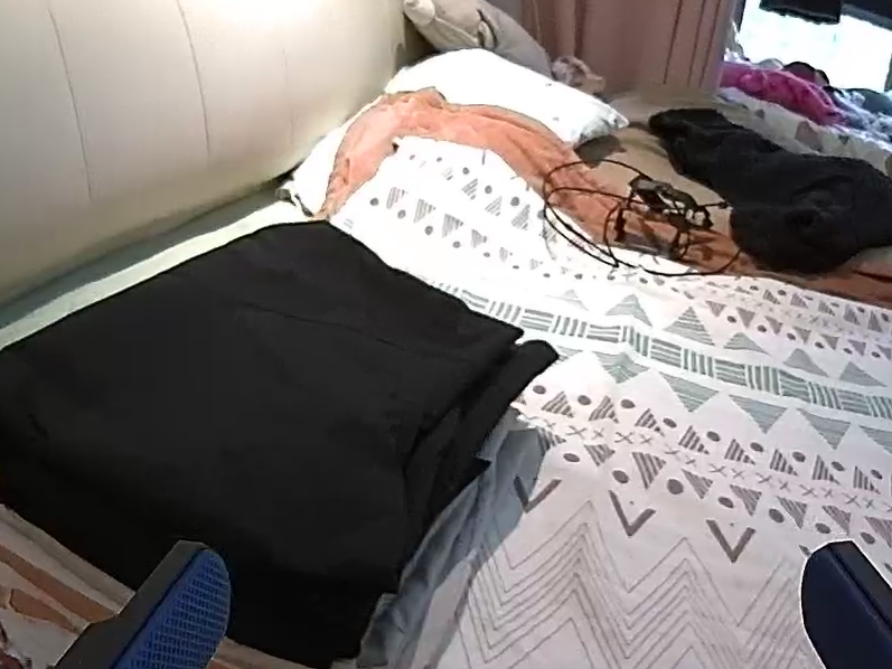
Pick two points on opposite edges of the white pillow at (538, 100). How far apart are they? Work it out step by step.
Real size ≈ 41.5 cm
Edge pixels: (413, 64), (624, 126)
Size in pixels = √((624 - 413)² + (126 - 64)²) = 220 px
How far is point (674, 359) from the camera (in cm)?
74.0
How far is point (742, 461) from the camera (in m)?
0.585
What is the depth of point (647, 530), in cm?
46.8
